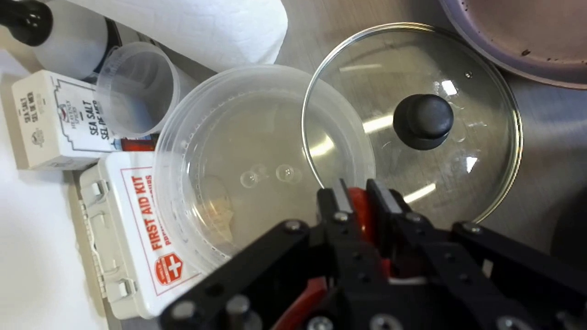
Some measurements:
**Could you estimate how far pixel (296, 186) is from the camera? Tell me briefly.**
The distance from the camera to pixel (296, 186) is 44.4 cm.

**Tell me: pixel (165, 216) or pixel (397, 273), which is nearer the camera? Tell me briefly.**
Depth-wise, of pixel (165, 216) and pixel (397, 273), the nearer is pixel (397, 273).

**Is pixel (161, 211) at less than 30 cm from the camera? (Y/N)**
N

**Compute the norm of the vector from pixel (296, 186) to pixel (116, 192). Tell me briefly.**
Measured point to point, pixel (296, 186) and pixel (116, 192) are 21.3 cm apart.

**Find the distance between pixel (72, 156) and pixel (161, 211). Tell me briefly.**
The distance separating pixel (72, 156) and pixel (161, 211) is roughly 11.0 cm.

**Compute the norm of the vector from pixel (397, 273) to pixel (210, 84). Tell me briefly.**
The distance separating pixel (397, 273) and pixel (210, 84) is roughly 34.1 cm.

